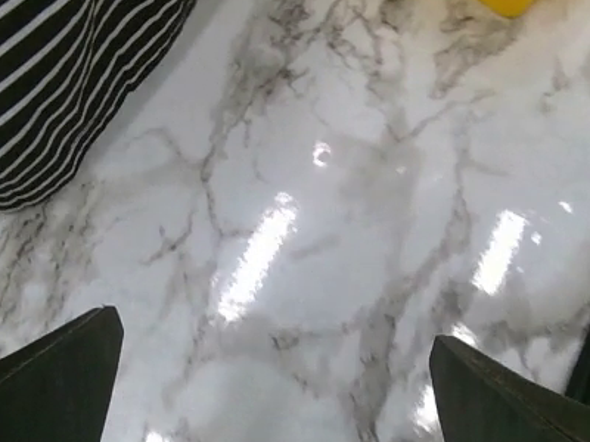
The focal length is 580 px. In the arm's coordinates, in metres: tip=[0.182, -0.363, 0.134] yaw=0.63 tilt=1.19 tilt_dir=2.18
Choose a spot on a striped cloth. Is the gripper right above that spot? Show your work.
Striped cloth: at (21, 25)
Going straight down, the gripper lands at: (269, 399)
Error right in the picture ≈ -0.087 m
Error up in the picture ≈ 0.118 m
Picture right, in the arm's axes = (cos(yaw), sin(yaw)) = (cos(0.63), sin(0.63)) = (0.808, 0.589)
Picture up, in the arm's axes = (-sin(yaw), cos(yaw)) = (-0.589, 0.808)
Move = error right × picture right + error up × picture up = -0.087 × (0.808, 0.589) + 0.118 × (-0.589, 0.808) = (-0.140, 0.044) m
Target = tip + move = (0.182, -0.363) + (-0.140, 0.044) = (0.042, -0.319) m
Distance to move = √((-0.140)² + 0.044²) = 0.147 m
Lined up (within 0.02 m)? 0.147 ≥ 0.02, so no
